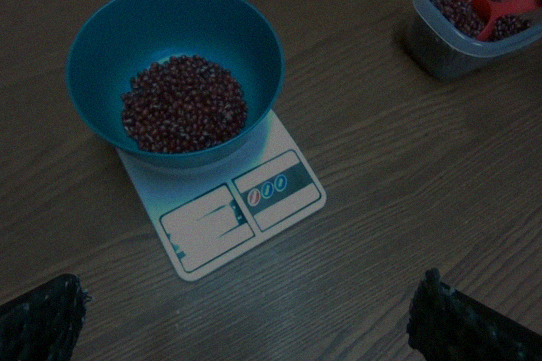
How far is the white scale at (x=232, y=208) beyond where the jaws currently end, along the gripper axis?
Around 196mm to go.
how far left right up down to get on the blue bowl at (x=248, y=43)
The move is 6mm left and 37mm up.
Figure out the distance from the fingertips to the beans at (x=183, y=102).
Looks like 247mm.
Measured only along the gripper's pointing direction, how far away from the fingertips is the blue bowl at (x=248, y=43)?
271mm more.
